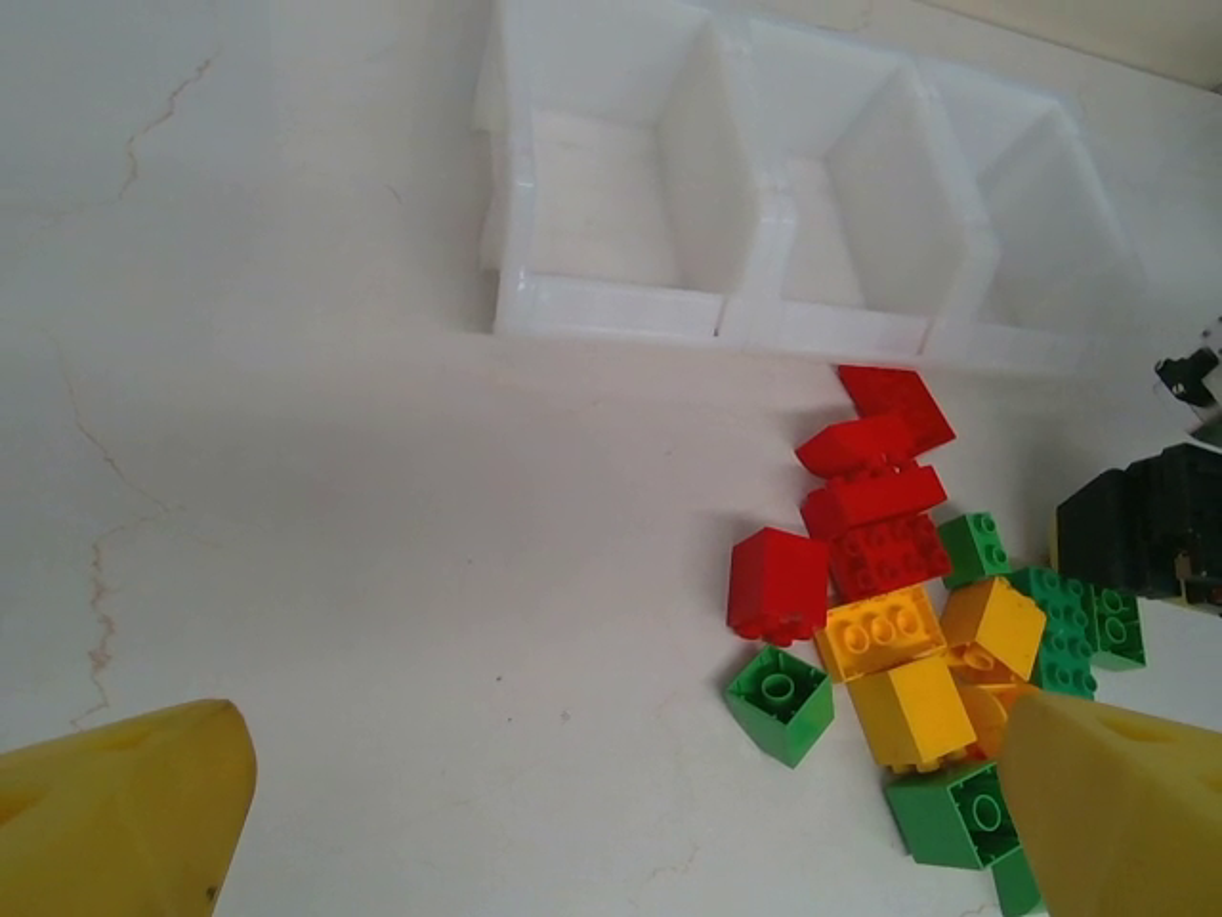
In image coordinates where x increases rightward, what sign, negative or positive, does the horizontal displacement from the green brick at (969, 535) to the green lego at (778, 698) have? negative
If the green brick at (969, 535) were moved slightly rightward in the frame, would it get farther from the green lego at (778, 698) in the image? yes
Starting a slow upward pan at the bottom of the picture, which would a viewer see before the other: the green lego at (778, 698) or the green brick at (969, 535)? the green lego
